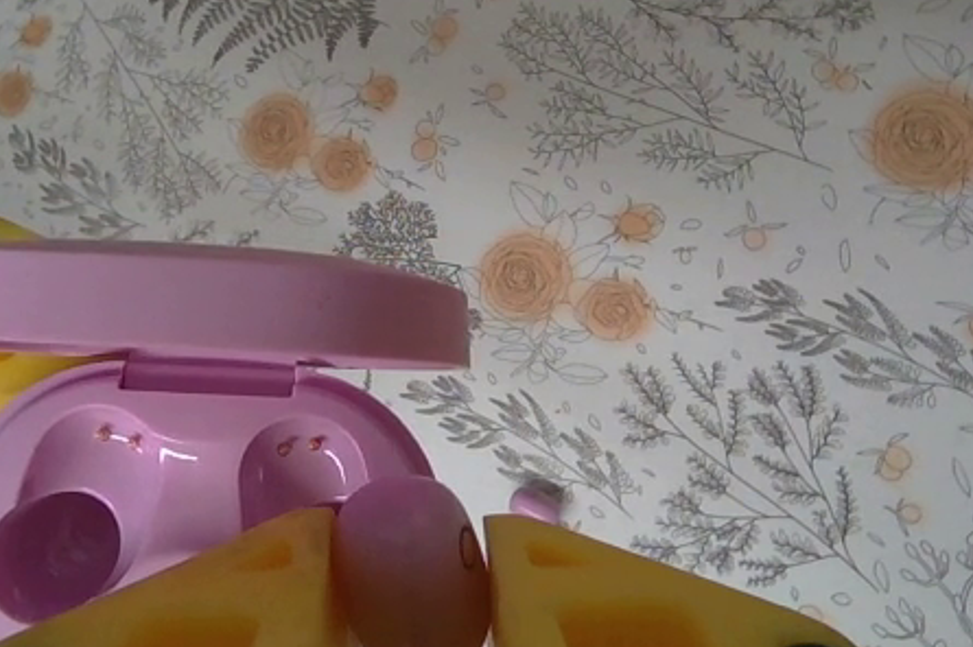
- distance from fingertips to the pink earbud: 1.4 centimetres.
